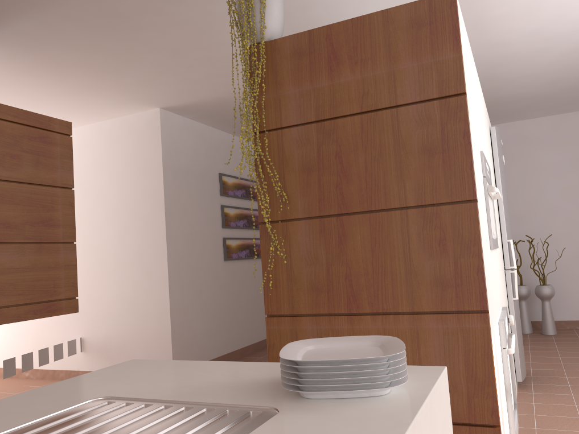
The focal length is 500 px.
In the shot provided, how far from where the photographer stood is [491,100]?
5178mm

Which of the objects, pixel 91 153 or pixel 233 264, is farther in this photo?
pixel 233 264

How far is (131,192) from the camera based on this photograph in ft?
15.5

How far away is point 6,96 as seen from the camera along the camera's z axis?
4.06m

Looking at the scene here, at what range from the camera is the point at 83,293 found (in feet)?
16.1

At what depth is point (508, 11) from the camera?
3203 millimetres

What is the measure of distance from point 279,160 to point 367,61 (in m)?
0.54

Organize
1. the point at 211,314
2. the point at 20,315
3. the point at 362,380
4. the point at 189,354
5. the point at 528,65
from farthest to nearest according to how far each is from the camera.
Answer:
the point at 211,314
the point at 189,354
the point at 528,65
the point at 20,315
the point at 362,380

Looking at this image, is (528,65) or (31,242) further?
(528,65)

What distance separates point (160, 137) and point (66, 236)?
5.77ft

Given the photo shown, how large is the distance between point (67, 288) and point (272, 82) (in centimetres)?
184

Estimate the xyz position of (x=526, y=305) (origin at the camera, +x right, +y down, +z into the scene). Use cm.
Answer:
(270, 100, 575)

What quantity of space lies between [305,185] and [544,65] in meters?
3.17

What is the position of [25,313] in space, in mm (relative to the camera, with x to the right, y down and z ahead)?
(-1455, 534, 2787)

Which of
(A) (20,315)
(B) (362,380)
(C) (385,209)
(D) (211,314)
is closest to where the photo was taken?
(B) (362,380)

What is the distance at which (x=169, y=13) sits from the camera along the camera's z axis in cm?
292

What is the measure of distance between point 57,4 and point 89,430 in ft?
8.58

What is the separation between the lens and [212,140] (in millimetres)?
5404

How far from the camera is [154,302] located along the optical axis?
15.0 feet

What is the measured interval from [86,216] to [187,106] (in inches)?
58.4

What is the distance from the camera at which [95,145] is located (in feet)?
16.2

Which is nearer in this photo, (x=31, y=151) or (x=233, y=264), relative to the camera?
(x=31, y=151)

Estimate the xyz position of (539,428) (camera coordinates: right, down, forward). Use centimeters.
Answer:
(139, 118, 281)
